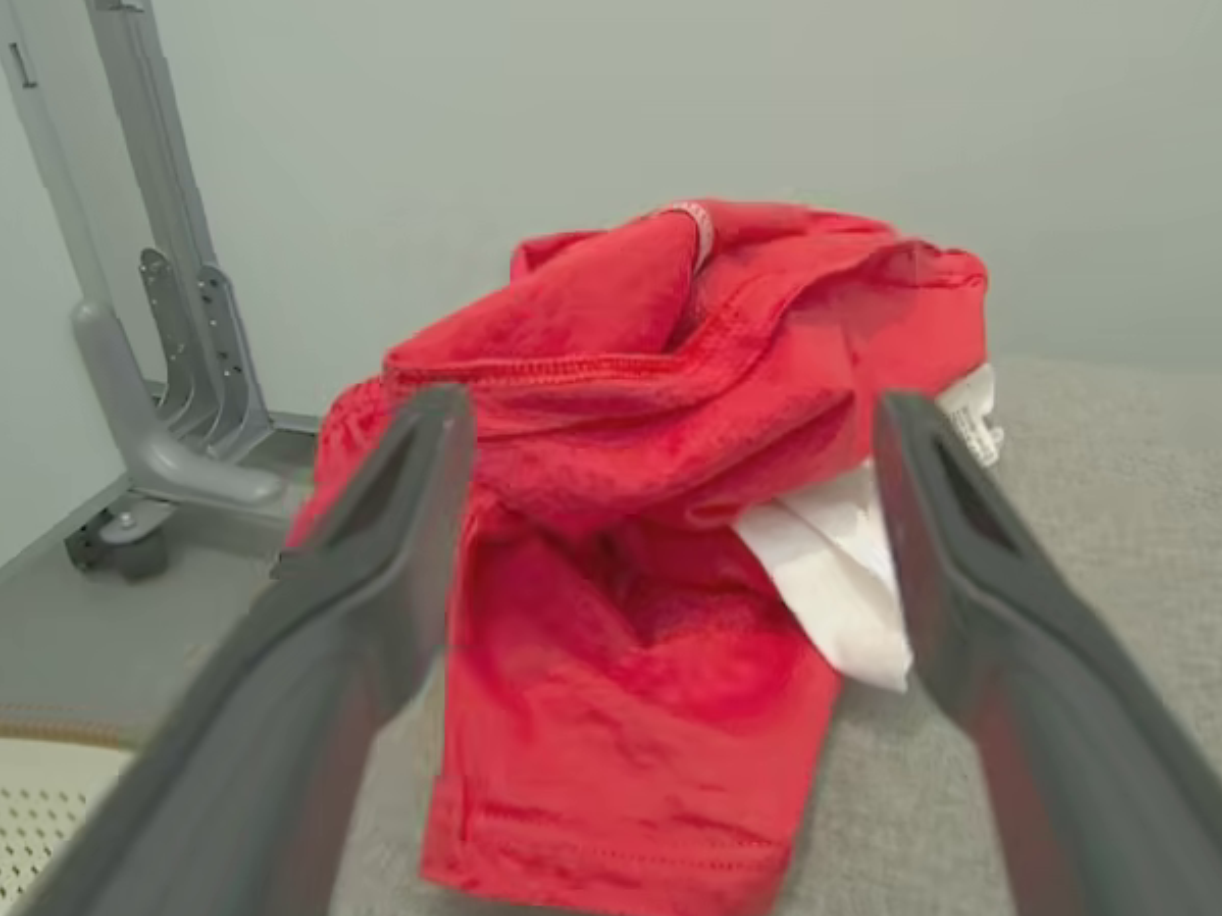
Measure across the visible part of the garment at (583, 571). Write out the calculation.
Actual size ~ 19.4 cm
Opposite edges: (461, 889), (725, 204)
Apparent size = sqrt((725 - 461)**2 + (889 - 204)**2) = 734 px
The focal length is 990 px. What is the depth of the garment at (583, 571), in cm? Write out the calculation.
Distance from the camera = focal length * actual size / apparent size = 990 * 19.4 / 734 = 26.2 cm
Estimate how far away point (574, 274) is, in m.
0.26
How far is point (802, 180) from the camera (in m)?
0.76
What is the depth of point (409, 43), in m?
0.80
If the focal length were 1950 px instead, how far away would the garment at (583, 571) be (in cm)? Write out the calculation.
Distance from the camera = focal length * actual size / apparent size = 1950 * 19.4 / 734 = 51.5 cm
